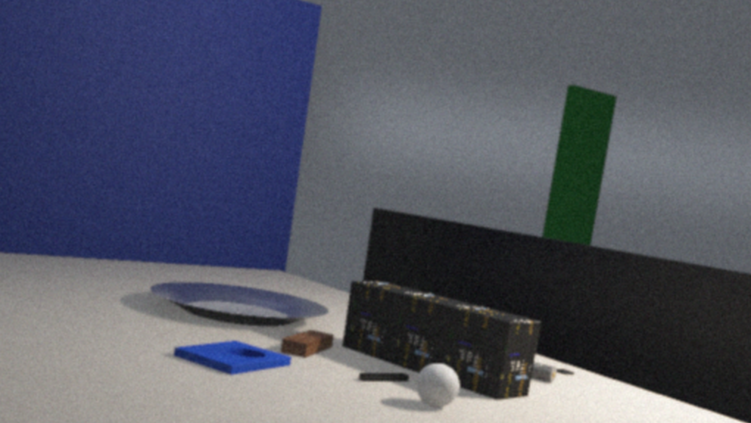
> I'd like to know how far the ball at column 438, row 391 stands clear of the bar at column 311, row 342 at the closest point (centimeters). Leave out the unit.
17
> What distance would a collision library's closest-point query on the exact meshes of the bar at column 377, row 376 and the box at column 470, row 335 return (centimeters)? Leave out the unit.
5
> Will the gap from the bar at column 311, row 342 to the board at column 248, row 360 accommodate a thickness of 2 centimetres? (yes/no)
Yes
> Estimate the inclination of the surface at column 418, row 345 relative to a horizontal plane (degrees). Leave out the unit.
90
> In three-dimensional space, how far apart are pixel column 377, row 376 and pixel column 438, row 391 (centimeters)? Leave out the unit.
11
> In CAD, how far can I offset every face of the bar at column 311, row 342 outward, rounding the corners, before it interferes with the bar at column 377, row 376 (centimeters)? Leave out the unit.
9
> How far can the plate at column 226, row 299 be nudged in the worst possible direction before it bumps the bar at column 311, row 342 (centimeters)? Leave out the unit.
4
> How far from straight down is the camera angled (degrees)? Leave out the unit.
88
